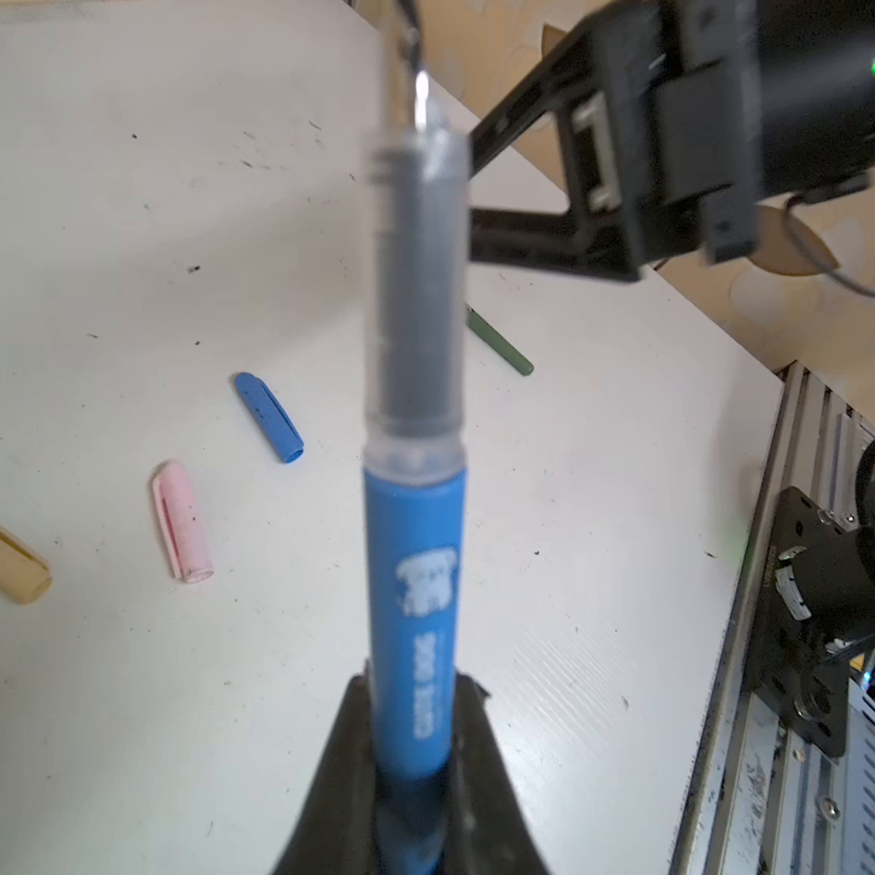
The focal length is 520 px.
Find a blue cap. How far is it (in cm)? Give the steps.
Location: (267, 410)
Endpoints: (242, 372), (297, 457)
Size in the image = sqrt((297 - 242)^2 + (457 - 372)^2) = 101 px
True size: about 5.9 cm
Depth = focal length * true size / size in the image = 520 * 5.9 / 101 = 30.4 cm
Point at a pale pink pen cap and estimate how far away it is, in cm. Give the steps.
Location: (174, 500)
Endpoints: (164, 464), (196, 581)
Size in the image = sqrt((196 - 164)^2 + (581 - 464)^2) = 121 px
True size: about 5.8 cm
Depth = focal length * true size / size in the image = 520 * 5.8 / 121 = 24.9 cm
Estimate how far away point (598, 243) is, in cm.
16.1
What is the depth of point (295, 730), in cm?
23.3
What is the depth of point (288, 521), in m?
0.281
